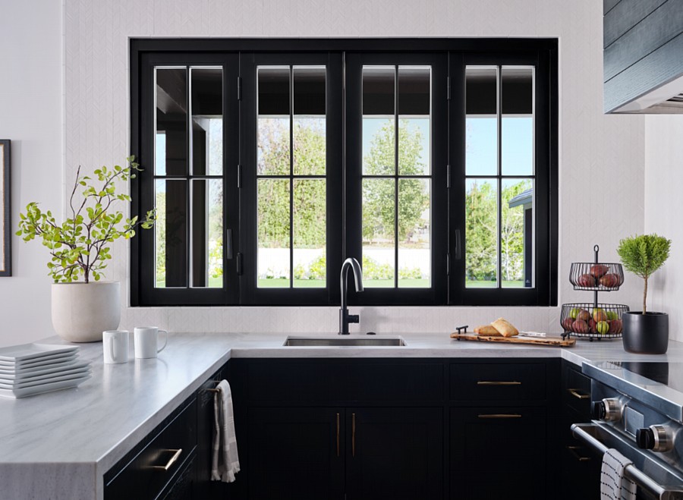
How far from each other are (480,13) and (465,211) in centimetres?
104

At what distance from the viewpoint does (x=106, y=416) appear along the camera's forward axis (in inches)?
55.4

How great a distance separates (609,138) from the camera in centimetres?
314

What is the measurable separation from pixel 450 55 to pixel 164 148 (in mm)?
1613

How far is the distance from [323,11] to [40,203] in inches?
71.0

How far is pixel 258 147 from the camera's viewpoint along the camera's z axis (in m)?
3.23

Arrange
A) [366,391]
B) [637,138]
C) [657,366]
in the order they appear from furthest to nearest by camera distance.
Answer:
[637,138], [366,391], [657,366]

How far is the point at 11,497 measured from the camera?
3.61 feet

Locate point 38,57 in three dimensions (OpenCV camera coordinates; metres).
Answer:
(-1.60, -1.02, 3.18)

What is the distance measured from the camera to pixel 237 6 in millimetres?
3158

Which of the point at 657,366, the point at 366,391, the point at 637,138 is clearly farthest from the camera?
the point at 637,138

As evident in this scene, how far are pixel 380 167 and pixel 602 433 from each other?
1740mm

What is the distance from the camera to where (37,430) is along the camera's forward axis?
129 cm

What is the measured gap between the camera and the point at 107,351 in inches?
82.0

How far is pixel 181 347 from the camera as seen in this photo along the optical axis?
2.59m

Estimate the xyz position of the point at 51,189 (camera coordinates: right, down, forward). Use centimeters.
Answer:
(-153, -32, 317)

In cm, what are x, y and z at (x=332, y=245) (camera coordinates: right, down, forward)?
(-5, -2, 322)

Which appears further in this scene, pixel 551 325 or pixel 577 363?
pixel 551 325

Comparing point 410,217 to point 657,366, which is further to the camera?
point 410,217

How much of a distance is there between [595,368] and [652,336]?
396 mm

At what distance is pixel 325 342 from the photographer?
301 centimetres

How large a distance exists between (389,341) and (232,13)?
6.22 ft

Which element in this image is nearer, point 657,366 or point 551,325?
point 657,366
